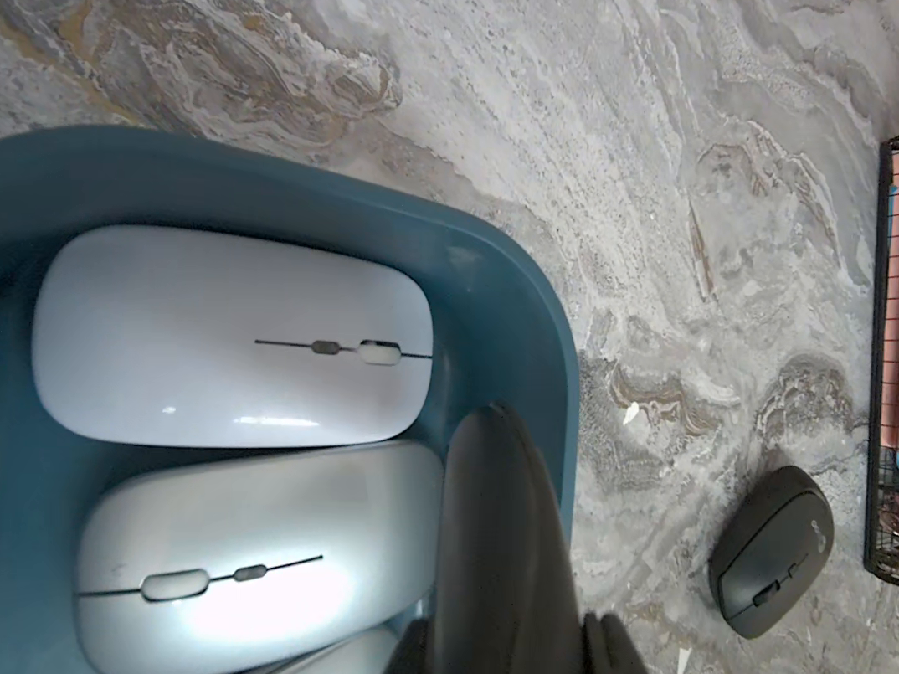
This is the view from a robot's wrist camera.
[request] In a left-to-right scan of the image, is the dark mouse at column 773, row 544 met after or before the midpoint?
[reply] After
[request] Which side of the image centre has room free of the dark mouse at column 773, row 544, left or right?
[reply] Left
